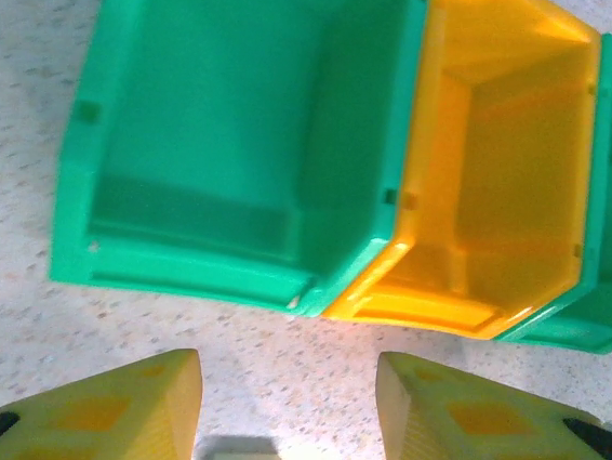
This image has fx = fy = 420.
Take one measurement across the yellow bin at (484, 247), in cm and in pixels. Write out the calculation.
True size ≈ 18.1 cm
Opposite edges: (439, 331), (547, 0)
Size in the image = sqrt((547 - 439)^2 + (331 - 0)^2) = 348 px
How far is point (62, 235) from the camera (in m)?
0.14
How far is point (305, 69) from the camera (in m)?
0.24
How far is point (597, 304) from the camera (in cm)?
30.1
